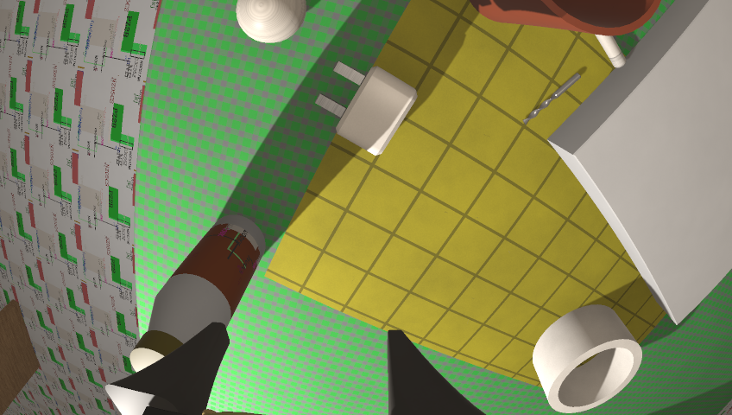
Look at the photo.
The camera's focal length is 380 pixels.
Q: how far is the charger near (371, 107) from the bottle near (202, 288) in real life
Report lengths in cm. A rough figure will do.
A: 13 centimetres
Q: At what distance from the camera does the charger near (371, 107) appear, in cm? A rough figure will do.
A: 20 centimetres
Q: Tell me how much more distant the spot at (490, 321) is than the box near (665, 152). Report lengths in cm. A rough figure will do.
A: 10 centimetres
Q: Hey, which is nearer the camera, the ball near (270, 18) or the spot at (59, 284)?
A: the ball near (270, 18)
